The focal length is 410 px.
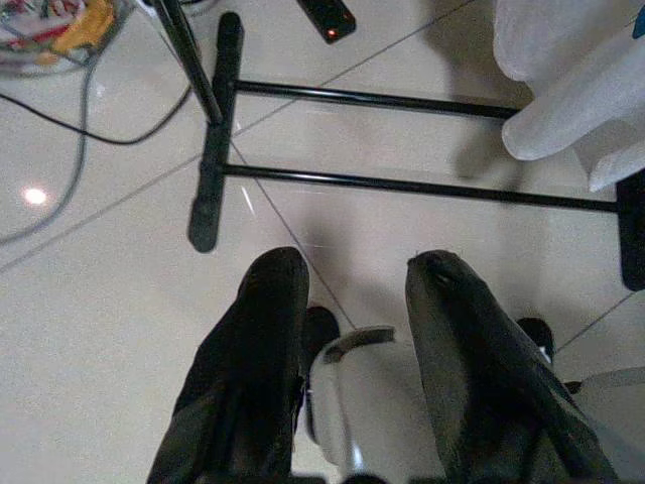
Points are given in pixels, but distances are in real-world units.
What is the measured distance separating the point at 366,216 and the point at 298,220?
113 mm

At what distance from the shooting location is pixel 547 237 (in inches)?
26.73

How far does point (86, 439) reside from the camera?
0.618m

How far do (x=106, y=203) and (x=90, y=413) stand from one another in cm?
33.3

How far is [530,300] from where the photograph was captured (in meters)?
0.663

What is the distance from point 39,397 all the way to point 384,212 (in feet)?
2.027

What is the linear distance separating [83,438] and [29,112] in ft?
1.793

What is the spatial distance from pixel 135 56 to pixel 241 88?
0.197m

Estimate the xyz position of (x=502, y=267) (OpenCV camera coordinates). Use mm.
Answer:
(290, 42, 672)

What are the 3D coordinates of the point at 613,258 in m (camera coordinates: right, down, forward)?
(0.476, 0.027, 0.672)

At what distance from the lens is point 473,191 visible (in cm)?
68.4

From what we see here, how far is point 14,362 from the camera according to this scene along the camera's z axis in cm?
63.3

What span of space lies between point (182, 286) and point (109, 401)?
0.680 feet

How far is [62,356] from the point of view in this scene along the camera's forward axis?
0.636 metres

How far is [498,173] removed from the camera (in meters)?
0.697

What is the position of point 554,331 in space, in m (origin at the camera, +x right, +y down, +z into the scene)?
(0.368, 0.144, 0.655)

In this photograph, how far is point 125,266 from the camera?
655mm

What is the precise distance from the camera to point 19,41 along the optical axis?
608 millimetres
